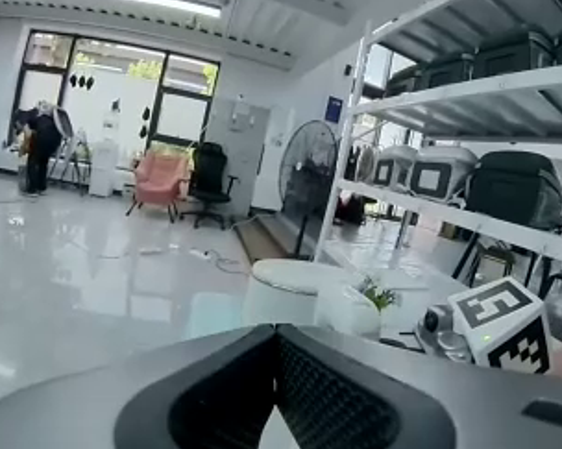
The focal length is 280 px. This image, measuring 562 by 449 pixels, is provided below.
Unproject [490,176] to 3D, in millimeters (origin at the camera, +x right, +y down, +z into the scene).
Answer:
(765, -154, 879)

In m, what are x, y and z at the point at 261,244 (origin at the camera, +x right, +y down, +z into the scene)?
(-0.222, 0.238, 3.235)

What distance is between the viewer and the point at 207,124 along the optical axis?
3899 millimetres

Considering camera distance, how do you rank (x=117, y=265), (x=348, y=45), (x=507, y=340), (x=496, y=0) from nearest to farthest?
(x=507, y=340) → (x=496, y=0) → (x=117, y=265) → (x=348, y=45)

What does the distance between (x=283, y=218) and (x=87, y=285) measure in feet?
9.807

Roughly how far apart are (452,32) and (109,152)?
431.0 cm

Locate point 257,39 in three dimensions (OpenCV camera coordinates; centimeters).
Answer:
(-35.3, -290.6, 381.7)

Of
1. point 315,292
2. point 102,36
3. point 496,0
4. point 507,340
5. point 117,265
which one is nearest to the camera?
point 507,340

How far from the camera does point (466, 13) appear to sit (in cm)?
89.3

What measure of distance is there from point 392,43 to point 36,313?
261.7cm

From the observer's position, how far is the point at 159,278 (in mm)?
2174

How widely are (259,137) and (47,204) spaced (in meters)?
3.121

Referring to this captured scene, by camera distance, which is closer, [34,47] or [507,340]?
[507,340]

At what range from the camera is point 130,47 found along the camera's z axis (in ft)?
12.100

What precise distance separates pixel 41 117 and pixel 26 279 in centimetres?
242.4

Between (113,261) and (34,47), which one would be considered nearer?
(113,261)

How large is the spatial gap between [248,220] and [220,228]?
47.7 centimetres

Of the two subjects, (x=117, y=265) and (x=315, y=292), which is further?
(x=117, y=265)

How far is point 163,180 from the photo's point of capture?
11.711ft

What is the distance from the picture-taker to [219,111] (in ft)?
12.776

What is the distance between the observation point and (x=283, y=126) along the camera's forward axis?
14.413ft

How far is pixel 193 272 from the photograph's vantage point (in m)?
2.422

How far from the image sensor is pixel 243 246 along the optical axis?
129.57 inches
